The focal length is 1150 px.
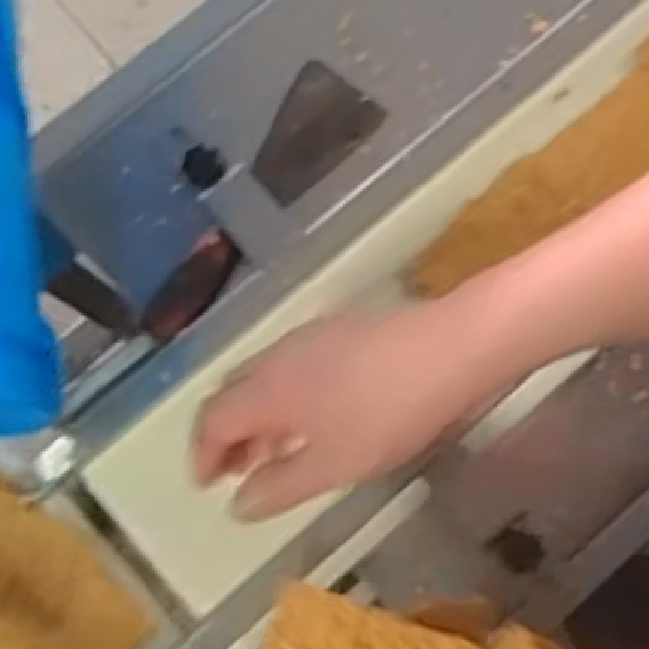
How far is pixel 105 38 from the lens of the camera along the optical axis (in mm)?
1395

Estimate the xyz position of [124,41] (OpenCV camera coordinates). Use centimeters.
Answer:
(-23.7, -33.9, 139.6)

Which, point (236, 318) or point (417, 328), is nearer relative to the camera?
point (417, 328)

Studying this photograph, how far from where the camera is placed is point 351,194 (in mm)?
626

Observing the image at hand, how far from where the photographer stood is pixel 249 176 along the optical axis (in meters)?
0.63

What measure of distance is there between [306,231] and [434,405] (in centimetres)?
18.6

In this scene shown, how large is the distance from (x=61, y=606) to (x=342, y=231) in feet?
0.80

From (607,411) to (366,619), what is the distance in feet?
0.70

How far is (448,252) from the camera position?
0.63 meters

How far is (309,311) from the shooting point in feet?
2.05

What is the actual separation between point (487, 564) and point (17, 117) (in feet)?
1.07

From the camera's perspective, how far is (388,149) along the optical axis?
64.2 cm

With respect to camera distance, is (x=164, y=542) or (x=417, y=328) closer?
(x=417, y=328)

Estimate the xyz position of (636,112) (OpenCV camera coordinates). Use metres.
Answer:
(0.175, -0.119, 0.631)

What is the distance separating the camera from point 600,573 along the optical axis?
609mm

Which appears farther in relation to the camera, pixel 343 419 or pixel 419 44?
pixel 419 44

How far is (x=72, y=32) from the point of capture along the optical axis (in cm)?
138.6

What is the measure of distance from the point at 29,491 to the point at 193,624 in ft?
0.36

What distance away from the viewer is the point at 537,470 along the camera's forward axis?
624mm

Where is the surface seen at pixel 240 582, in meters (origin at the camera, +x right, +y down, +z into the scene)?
(-0.043, 0.134, 0.608)

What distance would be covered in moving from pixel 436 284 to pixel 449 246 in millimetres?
22
